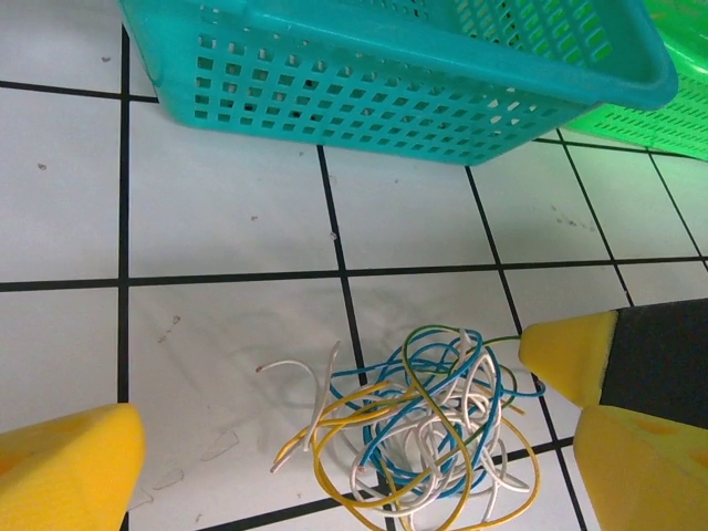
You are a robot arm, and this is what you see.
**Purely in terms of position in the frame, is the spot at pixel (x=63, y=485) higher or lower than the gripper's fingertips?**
The spot at pixel (x=63, y=485) is lower in the frame.

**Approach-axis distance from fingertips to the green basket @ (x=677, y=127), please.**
About 27.1 cm, forward only.

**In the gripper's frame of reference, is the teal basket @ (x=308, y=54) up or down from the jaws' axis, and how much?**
Move the gripper 7.1 cm up.

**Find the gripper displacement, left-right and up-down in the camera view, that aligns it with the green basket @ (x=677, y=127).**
Shift it 24.2 cm right and 2.2 cm up.

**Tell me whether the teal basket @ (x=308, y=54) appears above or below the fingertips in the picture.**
In the picture, the teal basket @ (x=308, y=54) is above the fingertips.

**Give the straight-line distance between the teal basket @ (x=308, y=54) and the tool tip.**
Distance is 13.4 cm.

